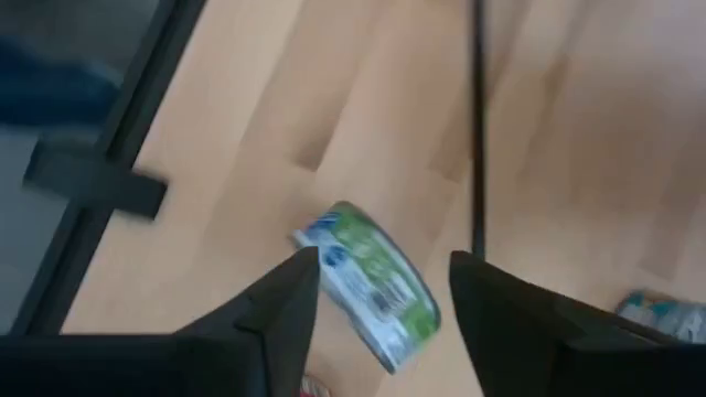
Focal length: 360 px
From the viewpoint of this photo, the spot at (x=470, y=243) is 25.3 cm away.
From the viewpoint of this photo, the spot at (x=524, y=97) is 25.7 cm away.
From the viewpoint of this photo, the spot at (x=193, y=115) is 19.4 cm away.
